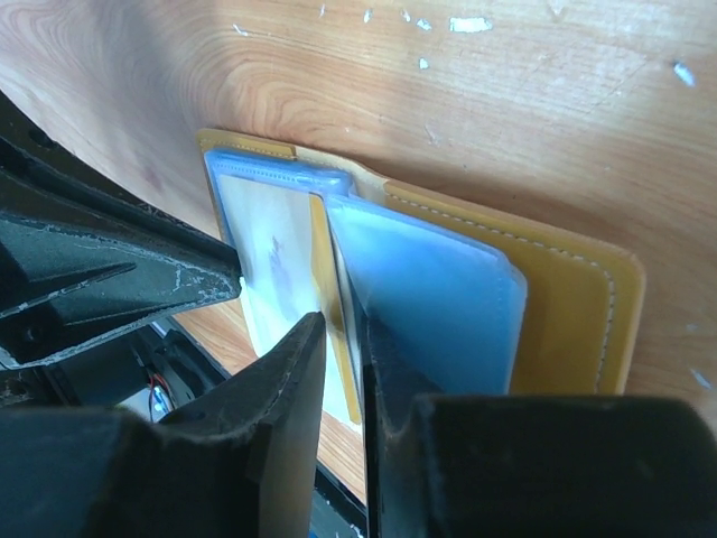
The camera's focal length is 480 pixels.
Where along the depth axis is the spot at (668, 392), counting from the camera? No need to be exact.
9 cm
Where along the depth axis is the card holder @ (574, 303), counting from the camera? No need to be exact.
9 cm
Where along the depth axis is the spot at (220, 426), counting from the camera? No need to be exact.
7 cm
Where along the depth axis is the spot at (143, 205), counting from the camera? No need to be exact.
17 cm
